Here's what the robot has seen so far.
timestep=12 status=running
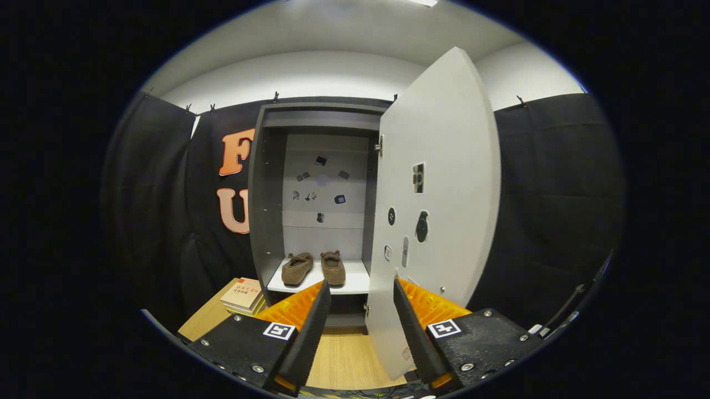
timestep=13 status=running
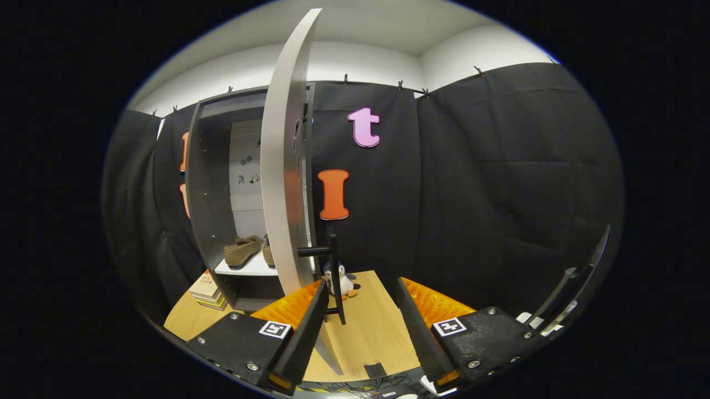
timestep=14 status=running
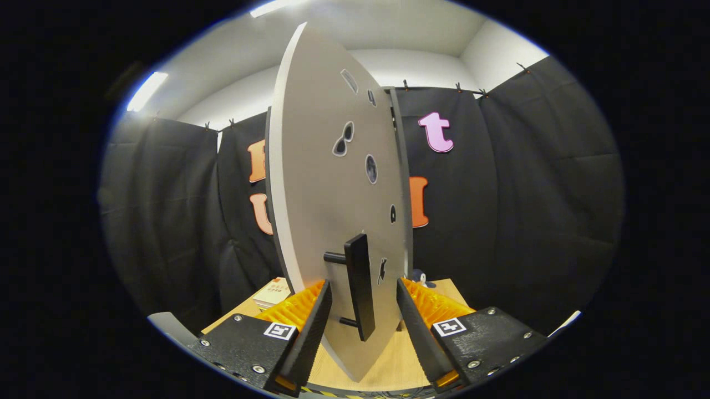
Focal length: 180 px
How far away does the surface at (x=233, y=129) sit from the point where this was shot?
About 1.002 meters.
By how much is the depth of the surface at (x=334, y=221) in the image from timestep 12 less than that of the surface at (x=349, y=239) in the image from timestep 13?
0.331 meters.
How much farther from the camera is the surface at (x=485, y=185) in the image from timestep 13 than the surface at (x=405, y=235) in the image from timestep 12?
0.429 meters.
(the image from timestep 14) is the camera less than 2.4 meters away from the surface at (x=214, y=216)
Yes.
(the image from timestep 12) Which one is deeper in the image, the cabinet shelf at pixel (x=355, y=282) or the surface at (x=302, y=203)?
The surface at (x=302, y=203).
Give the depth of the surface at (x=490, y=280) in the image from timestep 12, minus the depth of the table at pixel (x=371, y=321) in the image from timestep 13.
0.226 meters.
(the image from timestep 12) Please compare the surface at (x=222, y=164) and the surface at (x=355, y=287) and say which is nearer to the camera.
The surface at (x=355, y=287).
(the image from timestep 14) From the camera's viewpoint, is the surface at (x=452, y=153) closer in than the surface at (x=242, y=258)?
Yes.
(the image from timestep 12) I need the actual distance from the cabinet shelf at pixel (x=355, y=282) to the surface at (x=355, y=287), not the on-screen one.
About 0.031 meters.
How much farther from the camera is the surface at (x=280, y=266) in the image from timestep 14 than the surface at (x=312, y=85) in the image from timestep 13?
0.684 meters.
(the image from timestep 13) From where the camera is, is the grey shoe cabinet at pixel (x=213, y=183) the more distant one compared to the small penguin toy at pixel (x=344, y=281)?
No.
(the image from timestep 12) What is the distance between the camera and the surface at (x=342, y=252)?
About 0.766 meters.
